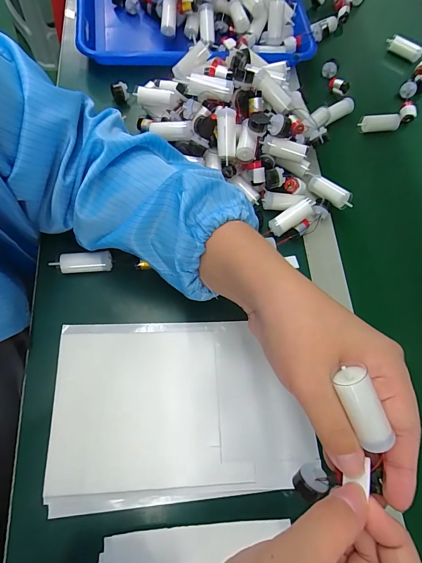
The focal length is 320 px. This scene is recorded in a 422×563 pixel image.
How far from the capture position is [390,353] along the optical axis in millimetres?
193

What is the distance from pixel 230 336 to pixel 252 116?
0.755 ft

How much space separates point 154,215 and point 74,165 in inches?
3.30

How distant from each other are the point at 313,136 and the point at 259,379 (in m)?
0.294

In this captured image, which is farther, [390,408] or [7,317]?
[7,317]

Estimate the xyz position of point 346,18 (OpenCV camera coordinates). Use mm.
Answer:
(231, -447, 549)

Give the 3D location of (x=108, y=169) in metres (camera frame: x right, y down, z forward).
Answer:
(-0.084, -0.092, 0.265)

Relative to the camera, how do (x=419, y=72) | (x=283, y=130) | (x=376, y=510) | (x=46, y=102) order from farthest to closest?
(x=419, y=72) > (x=283, y=130) > (x=46, y=102) > (x=376, y=510)

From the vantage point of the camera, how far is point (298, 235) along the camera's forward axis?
0.372m

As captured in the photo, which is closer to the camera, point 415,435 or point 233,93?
point 415,435

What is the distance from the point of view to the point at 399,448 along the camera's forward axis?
189mm

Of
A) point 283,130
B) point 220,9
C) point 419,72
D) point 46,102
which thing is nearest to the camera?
point 46,102

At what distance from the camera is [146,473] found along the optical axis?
0.920 feet

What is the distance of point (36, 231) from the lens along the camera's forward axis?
315 millimetres

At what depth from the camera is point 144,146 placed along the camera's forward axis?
28.3 cm

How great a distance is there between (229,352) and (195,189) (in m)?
0.168

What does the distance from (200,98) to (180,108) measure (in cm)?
3.1

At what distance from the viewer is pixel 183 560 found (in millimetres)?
252

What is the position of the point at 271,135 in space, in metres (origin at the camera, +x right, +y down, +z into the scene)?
(0.068, -0.164, 0.362)

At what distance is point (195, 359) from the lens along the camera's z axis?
1.051 ft

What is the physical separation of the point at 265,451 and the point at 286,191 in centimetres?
28.1

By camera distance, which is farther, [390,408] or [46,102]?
[46,102]

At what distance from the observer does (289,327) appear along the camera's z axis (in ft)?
0.635
